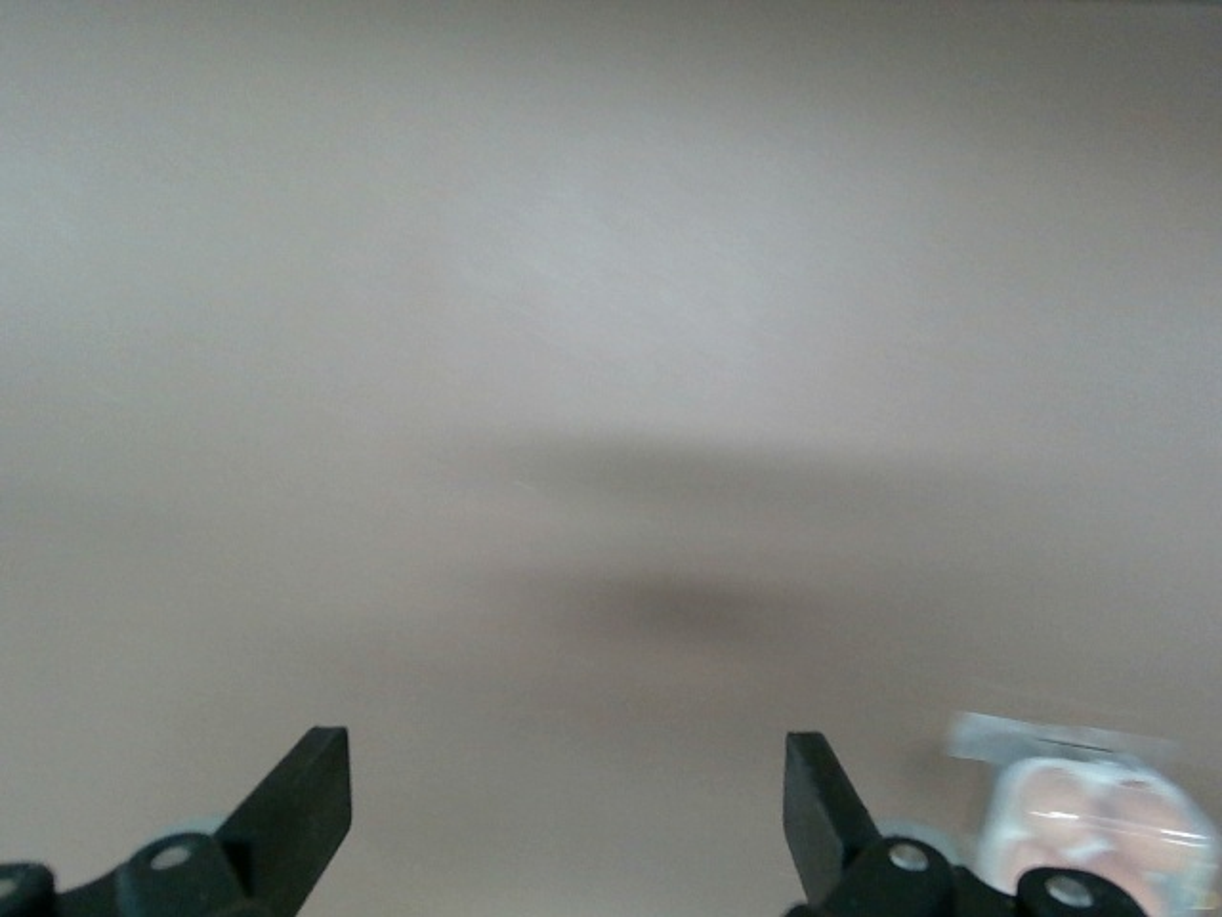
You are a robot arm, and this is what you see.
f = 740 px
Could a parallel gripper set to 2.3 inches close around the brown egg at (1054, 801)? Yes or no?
Yes.
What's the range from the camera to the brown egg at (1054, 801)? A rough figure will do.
I'd say 17 inches.
